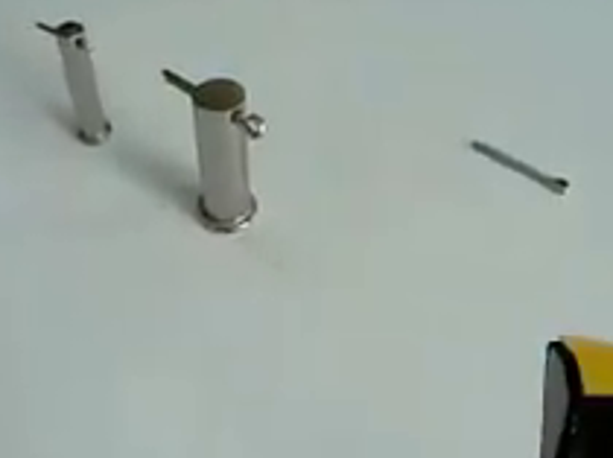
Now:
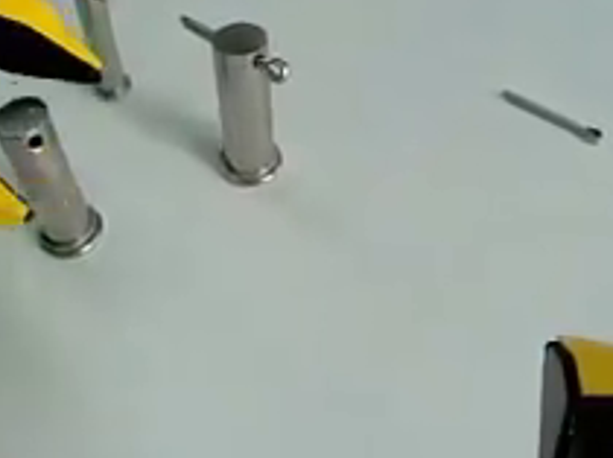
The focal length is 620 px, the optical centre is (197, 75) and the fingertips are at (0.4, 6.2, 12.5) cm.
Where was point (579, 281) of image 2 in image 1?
[545, 324]
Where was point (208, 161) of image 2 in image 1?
[186, 208]
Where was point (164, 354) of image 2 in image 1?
[145, 389]
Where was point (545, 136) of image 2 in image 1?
[514, 185]
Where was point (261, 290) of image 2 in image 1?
[237, 332]
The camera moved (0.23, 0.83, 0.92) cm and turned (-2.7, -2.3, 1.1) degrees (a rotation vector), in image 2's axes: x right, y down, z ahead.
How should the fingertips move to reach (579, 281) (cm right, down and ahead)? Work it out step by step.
In image 1: (545, 324)
Lens distortion: too large to triangulate
Depth by eye ~ 18.5 cm
Right of the camera ~ 13.9 cm
Down from the camera ~ 7.5 cm
From the fingertips = (right, down, depth) - fingertips = (13.9, 7.5, 18.5) - (0.4, 6.2, 12.5) = (13.5, 1.3, 6.0) cm
Is that point where the fingertips would close? no
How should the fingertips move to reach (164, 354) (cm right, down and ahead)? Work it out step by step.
In image 1: (145, 389)
Lens distortion: too large to triangulate
Depth by eye ~ 19.1 cm
Right of the camera ~ -1.1 cm
Down from the camera ~ 9.3 cm
From the fingertips = (right, down, depth) - fingertips = (-1.1, 9.3, 19.1) - (0.4, 6.2, 12.5) = (-1.5, 3.1, 6.6) cm
Is that point where the fingertips would close? no
